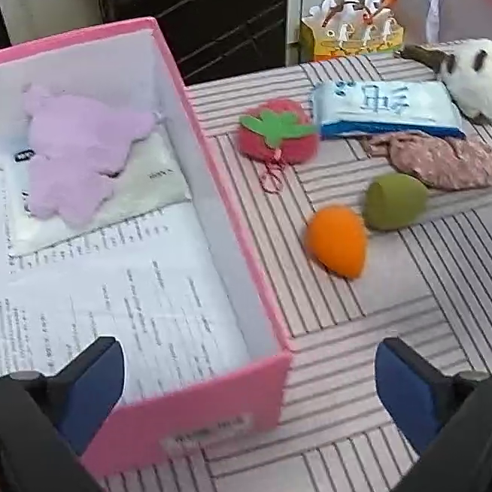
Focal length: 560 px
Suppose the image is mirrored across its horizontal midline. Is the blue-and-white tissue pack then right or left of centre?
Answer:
right
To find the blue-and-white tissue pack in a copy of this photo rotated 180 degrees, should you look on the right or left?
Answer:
left
